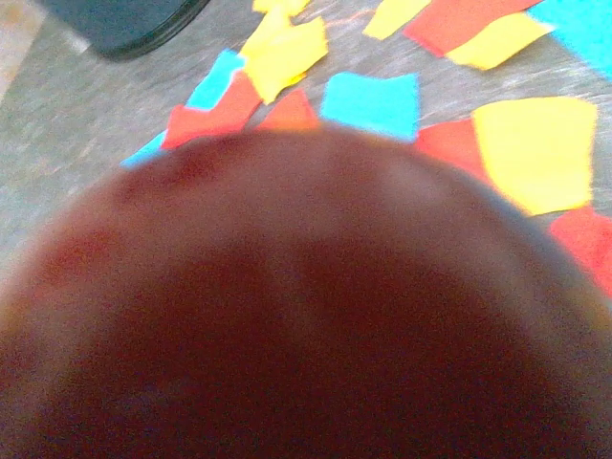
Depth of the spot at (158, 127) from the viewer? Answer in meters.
0.329 m
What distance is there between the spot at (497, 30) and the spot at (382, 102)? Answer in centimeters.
7.6 cm
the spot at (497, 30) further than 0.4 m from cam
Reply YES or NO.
NO
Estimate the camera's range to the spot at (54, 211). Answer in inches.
14.3 in
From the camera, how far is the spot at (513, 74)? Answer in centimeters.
20.5 cm
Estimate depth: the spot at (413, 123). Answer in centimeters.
22.1 cm
